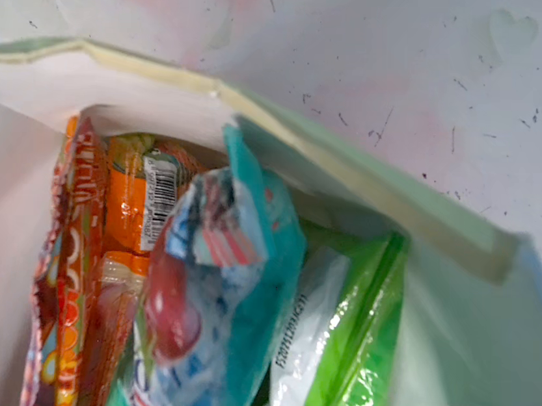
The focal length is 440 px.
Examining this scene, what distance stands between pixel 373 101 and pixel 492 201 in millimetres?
108

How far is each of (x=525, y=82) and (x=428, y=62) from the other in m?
0.068

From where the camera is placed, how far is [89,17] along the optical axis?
0.315 meters

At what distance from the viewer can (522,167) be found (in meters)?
0.369

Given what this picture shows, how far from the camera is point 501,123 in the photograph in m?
0.367

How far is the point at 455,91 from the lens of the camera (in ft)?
1.185

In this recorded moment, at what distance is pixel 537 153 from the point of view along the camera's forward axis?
0.371m

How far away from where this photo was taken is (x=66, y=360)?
121mm

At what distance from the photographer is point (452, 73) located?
361 millimetres

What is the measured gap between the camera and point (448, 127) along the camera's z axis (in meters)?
0.360

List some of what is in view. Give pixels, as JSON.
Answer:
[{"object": "teal packet", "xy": [215, 286]}]

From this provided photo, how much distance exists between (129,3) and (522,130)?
0.983 ft

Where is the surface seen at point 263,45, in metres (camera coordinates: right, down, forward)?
(-0.009, -0.110, 0.338)

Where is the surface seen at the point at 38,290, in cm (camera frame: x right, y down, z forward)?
(-6.7, 2.4, 11.5)
